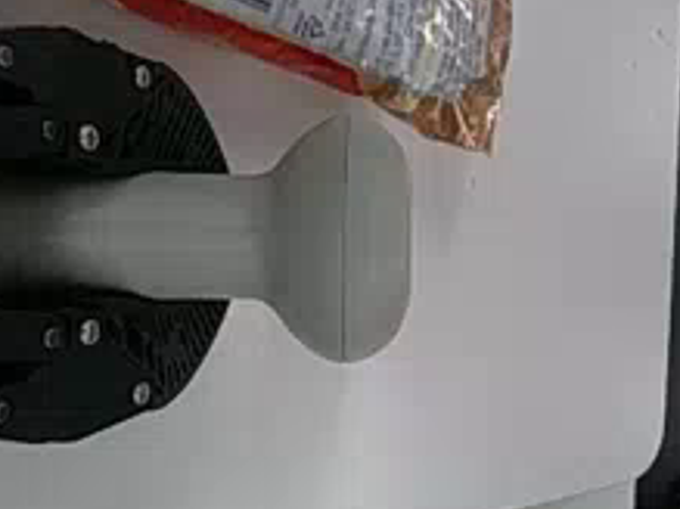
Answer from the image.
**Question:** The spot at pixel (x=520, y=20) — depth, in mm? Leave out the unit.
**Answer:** 373

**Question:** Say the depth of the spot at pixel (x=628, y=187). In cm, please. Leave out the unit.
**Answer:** 43.9

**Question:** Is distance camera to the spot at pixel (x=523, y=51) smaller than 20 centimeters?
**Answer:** no

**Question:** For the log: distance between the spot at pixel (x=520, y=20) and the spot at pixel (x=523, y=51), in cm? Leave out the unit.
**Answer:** 1.8

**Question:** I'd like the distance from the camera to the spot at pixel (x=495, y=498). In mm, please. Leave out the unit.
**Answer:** 372

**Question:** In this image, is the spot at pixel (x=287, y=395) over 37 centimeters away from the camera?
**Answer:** no

